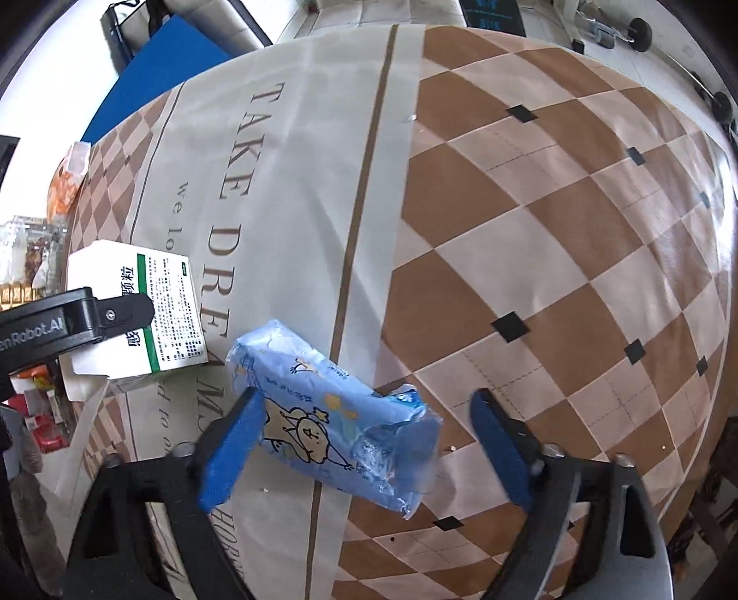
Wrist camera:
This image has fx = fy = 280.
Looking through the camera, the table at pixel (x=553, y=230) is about 12.3 cm away.
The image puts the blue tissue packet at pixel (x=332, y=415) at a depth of 11.8 cm.
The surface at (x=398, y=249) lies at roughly 14.6 cm from the camera.
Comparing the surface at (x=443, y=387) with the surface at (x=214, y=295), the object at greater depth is the surface at (x=214, y=295).
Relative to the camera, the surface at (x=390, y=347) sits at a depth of 14.9 cm.
